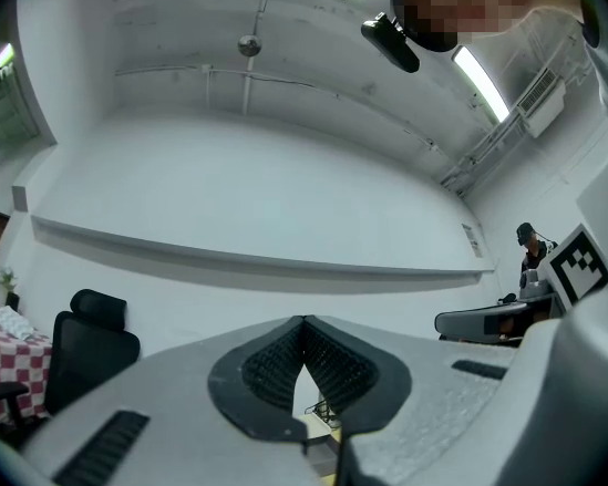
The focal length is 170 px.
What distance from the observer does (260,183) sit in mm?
1123

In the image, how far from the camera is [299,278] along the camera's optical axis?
3.500 ft

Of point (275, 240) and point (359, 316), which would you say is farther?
point (359, 316)

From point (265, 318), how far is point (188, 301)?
0.439m

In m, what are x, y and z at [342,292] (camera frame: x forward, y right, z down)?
(1.114, 0.265, 0.343)

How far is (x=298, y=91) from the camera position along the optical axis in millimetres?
1380

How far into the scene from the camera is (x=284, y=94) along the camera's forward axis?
4.609ft

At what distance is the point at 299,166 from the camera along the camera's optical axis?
4.402 ft

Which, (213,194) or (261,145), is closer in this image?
(213,194)

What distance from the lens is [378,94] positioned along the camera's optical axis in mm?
1533

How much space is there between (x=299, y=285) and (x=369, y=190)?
1107mm

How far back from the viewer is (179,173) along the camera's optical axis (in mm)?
943

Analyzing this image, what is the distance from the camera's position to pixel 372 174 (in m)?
1.689

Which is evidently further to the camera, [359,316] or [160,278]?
[359,316]

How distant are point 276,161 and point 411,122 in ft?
6.914

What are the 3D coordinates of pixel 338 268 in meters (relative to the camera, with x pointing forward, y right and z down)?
(1.102, 0.229, 0.171)

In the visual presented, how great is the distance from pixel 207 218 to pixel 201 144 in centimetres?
78.1

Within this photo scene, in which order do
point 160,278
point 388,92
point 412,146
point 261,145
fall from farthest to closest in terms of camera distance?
point 412,146 → point 388,92 → point 261,145 → point 160,278

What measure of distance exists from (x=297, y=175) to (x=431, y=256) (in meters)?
1.449

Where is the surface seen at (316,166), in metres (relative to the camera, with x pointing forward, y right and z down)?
(1.416, 0.112, -0.689)

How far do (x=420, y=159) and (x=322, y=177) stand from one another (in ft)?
6.458

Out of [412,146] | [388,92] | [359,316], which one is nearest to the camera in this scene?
[359,316]

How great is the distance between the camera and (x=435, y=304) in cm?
133.7
